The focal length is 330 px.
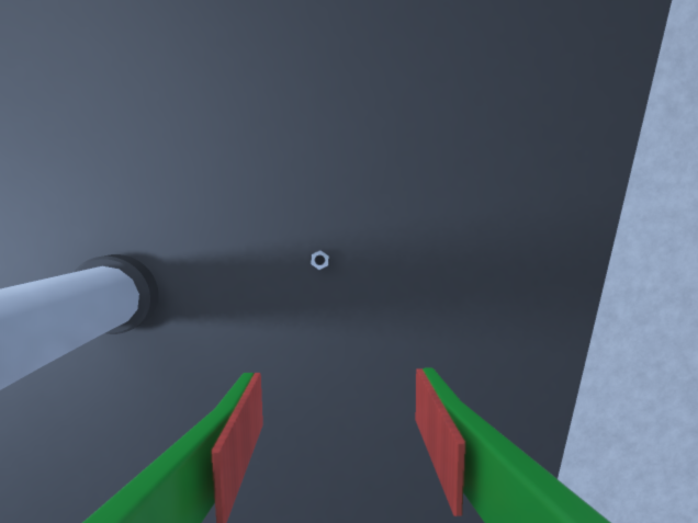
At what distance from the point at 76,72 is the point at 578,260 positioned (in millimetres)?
604

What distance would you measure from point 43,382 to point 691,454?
2382mm

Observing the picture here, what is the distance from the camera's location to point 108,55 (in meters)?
0.347

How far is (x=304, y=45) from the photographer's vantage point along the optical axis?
1.149 feet

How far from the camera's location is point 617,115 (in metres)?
0.369

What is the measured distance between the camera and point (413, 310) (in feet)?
1.299

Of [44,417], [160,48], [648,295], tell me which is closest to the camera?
[160,48]

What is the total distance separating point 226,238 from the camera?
37.8cm

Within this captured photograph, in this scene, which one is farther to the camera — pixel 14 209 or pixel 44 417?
pixel 44 417

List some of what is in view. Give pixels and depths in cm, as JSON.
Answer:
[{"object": "nut", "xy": [315, 263], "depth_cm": 37.4}]

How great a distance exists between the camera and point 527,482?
2.63 inches

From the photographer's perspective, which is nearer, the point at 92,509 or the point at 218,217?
the point at 218,217

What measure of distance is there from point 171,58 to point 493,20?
348mm

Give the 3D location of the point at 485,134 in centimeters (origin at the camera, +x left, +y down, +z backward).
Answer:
(-15.5, -14.4, -36.8)

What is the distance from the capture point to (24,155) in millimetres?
359

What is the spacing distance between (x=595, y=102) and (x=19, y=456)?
31.94 inches

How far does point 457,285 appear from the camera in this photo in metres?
0.393

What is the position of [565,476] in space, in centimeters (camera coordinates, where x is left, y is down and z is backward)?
(-100.6, 99.9, -151.0)
